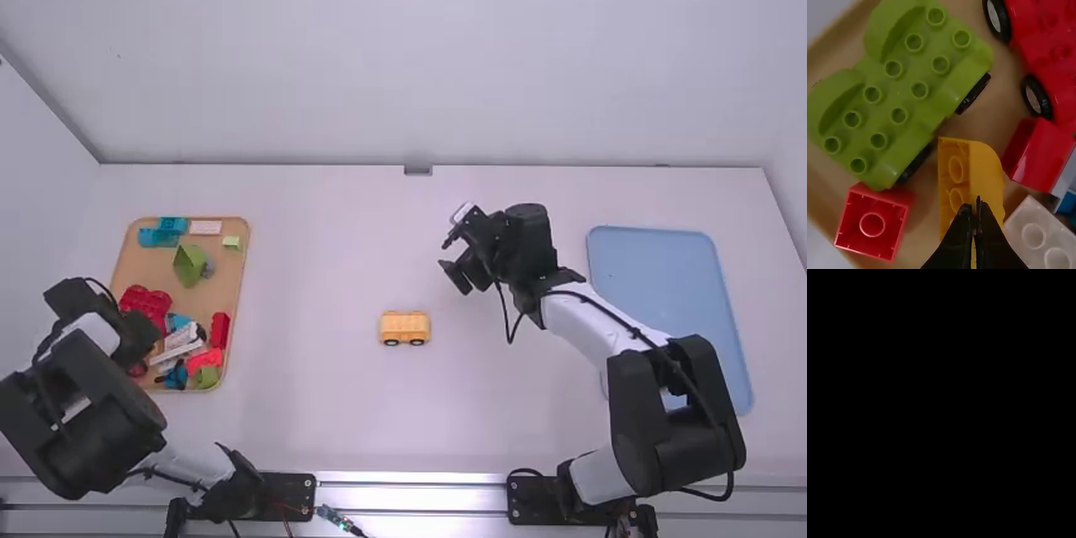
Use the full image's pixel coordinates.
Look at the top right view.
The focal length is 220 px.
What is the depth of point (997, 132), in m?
0.133
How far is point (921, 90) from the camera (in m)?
0.112
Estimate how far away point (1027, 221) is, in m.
0.119
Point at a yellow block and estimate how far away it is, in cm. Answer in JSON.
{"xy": [984, 171], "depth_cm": 9.7}
